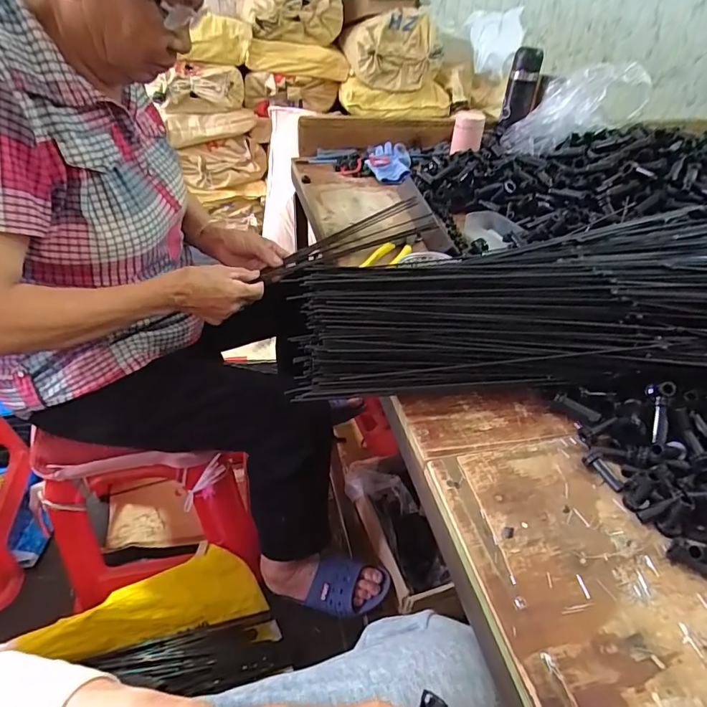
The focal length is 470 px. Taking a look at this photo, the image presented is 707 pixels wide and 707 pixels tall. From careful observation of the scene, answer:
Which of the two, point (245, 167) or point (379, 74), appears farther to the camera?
point (245, 167)

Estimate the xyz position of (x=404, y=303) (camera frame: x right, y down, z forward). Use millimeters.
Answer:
(53, -51, 485)

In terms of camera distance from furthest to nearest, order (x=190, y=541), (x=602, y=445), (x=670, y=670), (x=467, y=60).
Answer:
1. (x=467, y=60)
2. (x=190, y=541)
3. (x=602, y=445)
4. (x=670, y=670)

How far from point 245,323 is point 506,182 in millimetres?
542

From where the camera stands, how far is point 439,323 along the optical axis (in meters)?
0.48

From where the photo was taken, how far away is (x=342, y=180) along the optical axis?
1.00 meters

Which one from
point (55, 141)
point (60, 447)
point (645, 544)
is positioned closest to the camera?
point (645, 544)

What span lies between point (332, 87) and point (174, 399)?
76.04 inches

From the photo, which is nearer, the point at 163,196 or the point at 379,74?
the point at 163,196

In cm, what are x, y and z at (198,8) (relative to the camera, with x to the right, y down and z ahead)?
(-19.4, -43.0, 59.0)

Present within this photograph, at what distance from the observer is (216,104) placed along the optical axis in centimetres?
204.2

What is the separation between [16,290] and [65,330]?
0.206 ft

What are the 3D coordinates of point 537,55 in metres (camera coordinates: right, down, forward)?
(0.394, -0.638, 1.014)

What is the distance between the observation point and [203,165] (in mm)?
2144

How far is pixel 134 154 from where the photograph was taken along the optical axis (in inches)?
26.08

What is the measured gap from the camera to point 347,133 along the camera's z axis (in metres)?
1.10

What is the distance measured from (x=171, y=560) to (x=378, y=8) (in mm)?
2142

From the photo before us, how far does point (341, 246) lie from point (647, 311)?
443 mm

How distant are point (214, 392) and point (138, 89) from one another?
0.45 meters

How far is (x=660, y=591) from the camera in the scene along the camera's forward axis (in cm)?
34.2

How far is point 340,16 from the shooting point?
2018 millimetres

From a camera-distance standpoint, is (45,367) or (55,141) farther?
(45,367)

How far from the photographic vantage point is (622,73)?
87.7cm
